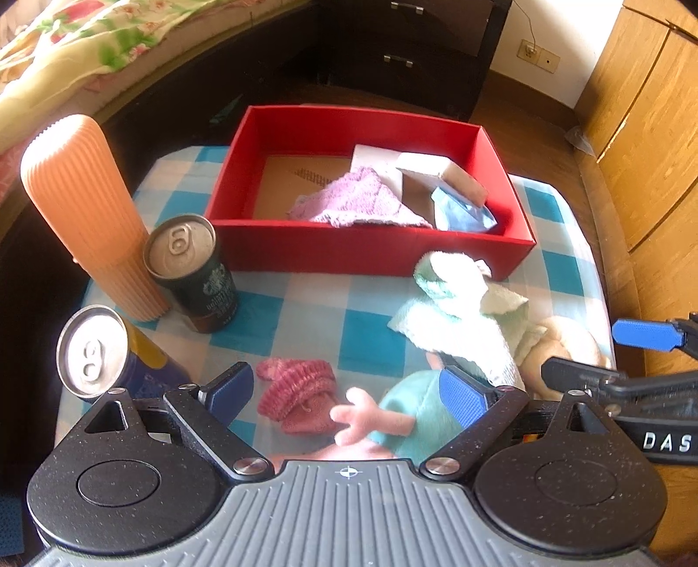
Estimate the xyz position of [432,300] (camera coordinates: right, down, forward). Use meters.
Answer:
(0.072, 0.004, 0.269)

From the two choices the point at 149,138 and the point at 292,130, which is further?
the point at 149,138

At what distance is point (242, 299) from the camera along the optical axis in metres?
0.280

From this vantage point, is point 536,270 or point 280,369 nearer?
point 280,369

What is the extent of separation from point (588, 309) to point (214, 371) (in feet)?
1.300

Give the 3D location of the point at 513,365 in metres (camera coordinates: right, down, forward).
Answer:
(0.103, 0.044, 0.183)

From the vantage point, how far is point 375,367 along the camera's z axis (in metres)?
0.263

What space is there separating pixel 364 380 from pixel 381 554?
0.727ft

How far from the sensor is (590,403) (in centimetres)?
7.4

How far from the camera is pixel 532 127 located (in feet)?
3.267

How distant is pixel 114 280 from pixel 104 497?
19.2 cm

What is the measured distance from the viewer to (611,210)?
67.7cm

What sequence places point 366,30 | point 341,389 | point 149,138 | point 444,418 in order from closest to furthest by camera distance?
point 444,418 → point 341,389 → point 149,138 → point 366,30

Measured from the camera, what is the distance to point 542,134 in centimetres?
98.5

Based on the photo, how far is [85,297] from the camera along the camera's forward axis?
265mm

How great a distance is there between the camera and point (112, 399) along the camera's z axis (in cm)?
7.5

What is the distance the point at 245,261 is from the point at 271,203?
0.286 ft

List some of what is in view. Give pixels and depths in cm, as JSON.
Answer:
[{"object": "red box", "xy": [331, 253], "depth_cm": 27.0}]
